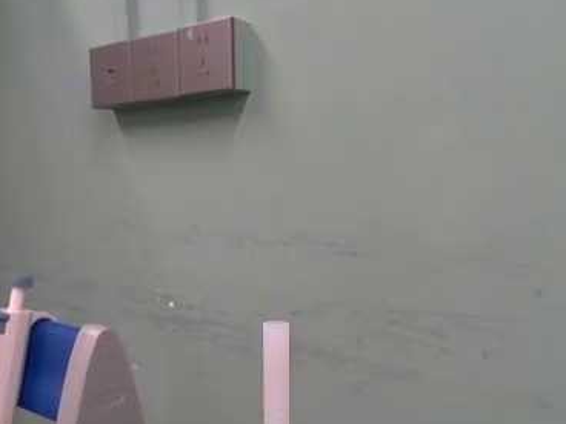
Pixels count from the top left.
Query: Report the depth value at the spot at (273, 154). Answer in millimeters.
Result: about 771 millimeters
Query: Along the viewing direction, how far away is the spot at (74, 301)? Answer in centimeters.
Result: about 99.0 centimeters
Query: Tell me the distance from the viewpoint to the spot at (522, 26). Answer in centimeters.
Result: about 61.7 centimeters
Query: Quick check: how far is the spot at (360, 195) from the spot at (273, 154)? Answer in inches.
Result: about 5.1 inches
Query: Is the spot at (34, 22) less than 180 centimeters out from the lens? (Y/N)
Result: Y
